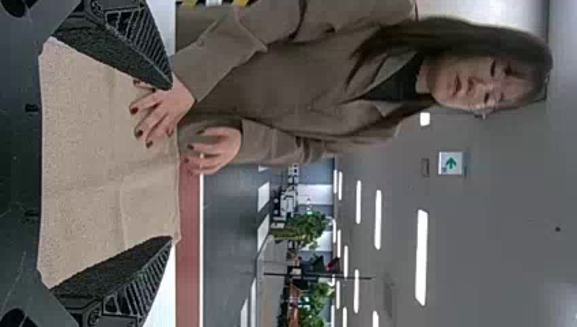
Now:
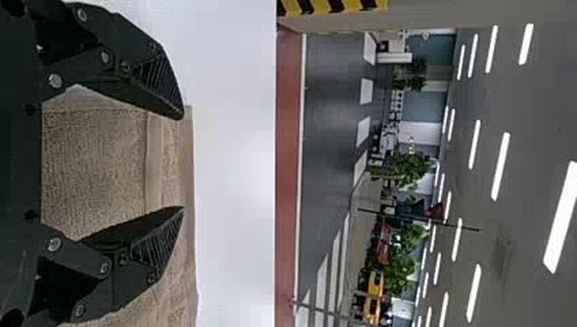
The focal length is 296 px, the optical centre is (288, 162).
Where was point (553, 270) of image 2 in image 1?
[423, 302]
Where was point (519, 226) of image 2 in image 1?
[397, 269]
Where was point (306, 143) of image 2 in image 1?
[207, 211]
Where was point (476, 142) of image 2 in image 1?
[360, 199]
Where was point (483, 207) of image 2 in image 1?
[371, 256]
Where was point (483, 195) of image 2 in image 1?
[370, 245]
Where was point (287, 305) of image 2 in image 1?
out of view
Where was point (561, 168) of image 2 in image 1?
[414, 215]
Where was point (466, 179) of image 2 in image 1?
[356, 232]
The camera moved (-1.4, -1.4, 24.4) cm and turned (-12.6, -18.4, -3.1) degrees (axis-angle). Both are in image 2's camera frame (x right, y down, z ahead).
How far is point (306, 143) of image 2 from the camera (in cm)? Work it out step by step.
In image 1: (207, 211)
Lens distortion: small
With the camera's turn undone = (207, 211) rotated by (12.6, 18.4, 3.1) degrees = (304, 143)
Disparity in x = 304 − 306 = -2 px, too small to triangulate
Estimated depth ≈ 331.1 cm
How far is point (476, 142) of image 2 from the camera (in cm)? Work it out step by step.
In image 1: (360, 199)
Lens distortion: small
With the camera's turn undone = (360, 199) rotated by (12.6, 18.4, 3.1) degrees = (472, 141)
Disparity in x = 472 − 476 = -4 px, too small to triangulate
Estimated depth ≈ 735.5 cm
